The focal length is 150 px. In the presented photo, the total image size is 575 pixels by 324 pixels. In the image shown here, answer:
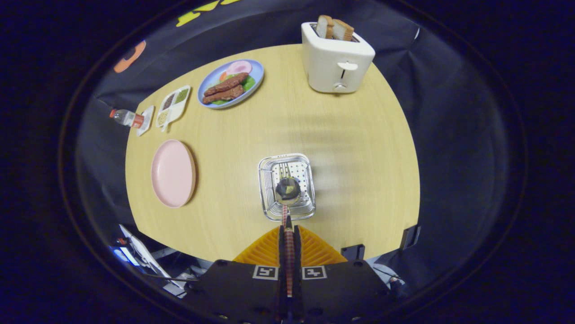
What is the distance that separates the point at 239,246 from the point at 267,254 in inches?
11.29

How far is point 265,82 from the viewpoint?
1.088ft

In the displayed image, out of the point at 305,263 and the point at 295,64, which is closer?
the point at 305,263

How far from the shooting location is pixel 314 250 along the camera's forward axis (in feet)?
0.298

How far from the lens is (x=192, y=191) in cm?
30.5

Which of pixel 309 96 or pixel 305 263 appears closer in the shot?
pixel 305 263

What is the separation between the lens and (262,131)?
0.317 m

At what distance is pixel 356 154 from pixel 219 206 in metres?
0.349

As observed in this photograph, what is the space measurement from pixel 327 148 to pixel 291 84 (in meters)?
0.217

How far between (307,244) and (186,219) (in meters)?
0.403

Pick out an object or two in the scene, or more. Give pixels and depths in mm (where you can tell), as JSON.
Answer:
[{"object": "wire cutlery holder", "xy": [304, 174]}, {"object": "pink plate", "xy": [173, 173], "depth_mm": 317}]

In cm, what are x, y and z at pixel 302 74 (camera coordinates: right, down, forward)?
(3.2, -28.9, 32.9)

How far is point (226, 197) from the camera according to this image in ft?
1.011

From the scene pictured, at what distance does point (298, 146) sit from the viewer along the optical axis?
0.306 meters

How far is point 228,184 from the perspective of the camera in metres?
0.311

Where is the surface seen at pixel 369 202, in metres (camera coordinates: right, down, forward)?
(0.174, 0.095, 0.279)

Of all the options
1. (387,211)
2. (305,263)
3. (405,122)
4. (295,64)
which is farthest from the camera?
(295,64)

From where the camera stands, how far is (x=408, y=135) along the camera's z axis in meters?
0.293
